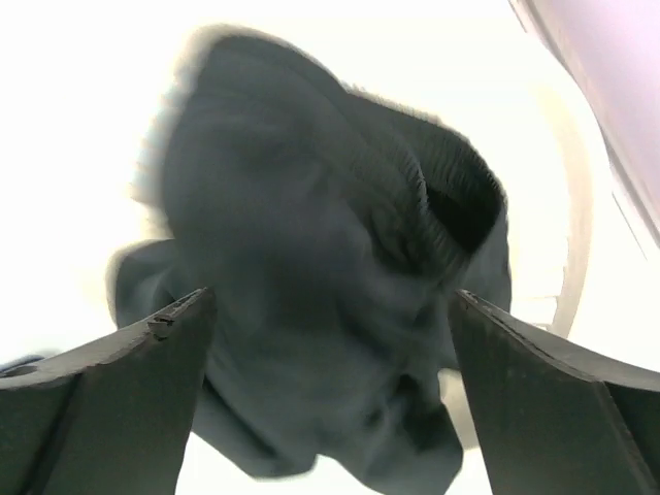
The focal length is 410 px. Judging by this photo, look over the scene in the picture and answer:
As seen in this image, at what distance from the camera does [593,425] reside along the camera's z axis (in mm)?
66

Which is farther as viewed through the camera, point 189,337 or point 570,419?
point 189,337

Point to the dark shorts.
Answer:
(310,290)

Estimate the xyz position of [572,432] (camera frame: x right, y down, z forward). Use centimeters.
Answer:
(4.3, 3.3, 7.2)

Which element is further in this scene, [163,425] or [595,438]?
[163,425]

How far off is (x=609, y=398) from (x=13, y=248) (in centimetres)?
62.9

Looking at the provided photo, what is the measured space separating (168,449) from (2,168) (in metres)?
0.59

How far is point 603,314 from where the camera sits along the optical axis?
14.94 inches

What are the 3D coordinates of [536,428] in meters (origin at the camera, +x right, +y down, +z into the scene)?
(0.043, 0.038, 0.085)

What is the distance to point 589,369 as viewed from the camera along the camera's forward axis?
0.246ft

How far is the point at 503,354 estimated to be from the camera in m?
0.10

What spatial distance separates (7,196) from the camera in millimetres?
514

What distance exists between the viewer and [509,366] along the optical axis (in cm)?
9.8

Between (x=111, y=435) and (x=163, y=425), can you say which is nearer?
(x=111, y=435)

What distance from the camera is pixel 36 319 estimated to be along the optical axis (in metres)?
0.48

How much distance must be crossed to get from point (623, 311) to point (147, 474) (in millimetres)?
425

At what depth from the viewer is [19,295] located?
49.2 cm
